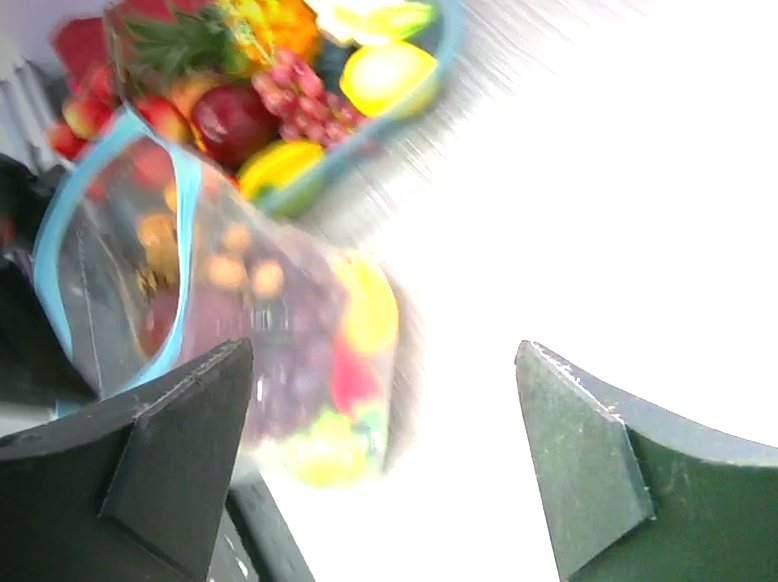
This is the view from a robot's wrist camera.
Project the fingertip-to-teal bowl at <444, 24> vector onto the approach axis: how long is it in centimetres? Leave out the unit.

38.2

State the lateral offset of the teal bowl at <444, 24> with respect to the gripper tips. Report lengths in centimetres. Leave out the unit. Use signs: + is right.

4.8

